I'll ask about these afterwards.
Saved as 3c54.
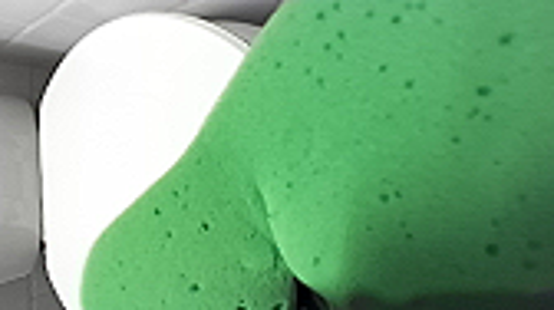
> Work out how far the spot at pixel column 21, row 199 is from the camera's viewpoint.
50.1 cm.
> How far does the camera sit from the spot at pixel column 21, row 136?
I'd say 50.3 cm.
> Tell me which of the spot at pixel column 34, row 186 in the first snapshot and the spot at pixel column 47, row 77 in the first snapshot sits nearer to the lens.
Should be the spot at pixel column 34, row 186 in the first snapshot.
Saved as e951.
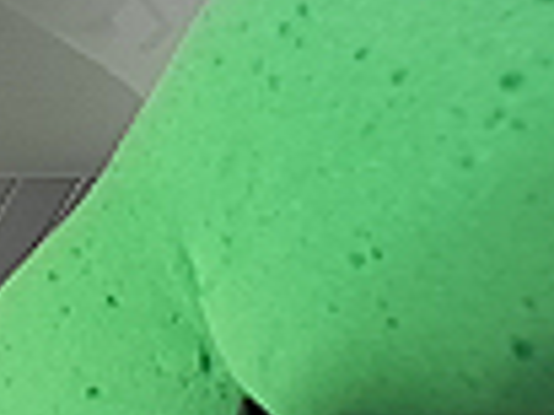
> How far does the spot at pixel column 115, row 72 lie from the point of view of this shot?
Roughly 24.8 cm.
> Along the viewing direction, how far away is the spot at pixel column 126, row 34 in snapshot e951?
The camera is 23.6 cm from the spot at pixel column 126, row 34 in snapshot e951.
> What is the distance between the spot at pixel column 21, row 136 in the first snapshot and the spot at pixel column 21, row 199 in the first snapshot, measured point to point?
Best guess: 11.0 cm.
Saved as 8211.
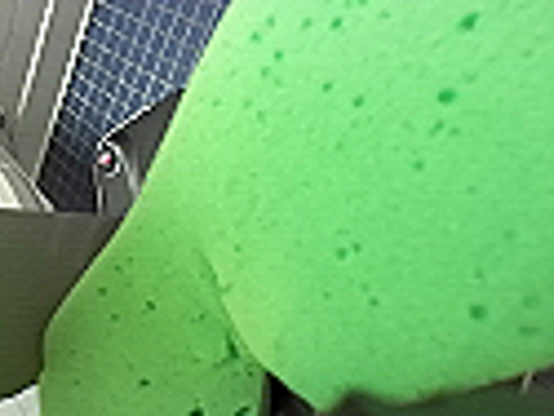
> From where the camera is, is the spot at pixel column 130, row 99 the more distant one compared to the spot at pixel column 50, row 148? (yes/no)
no
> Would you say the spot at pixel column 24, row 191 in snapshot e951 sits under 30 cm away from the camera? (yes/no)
no
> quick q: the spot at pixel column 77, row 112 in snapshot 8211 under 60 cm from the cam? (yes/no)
no
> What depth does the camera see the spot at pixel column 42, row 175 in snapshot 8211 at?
That's 114.6 cm.
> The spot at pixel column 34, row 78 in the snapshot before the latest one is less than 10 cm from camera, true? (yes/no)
no
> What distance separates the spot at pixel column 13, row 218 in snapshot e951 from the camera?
53.3 cm or so.
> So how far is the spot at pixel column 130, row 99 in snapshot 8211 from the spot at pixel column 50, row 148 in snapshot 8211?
37.1 cm
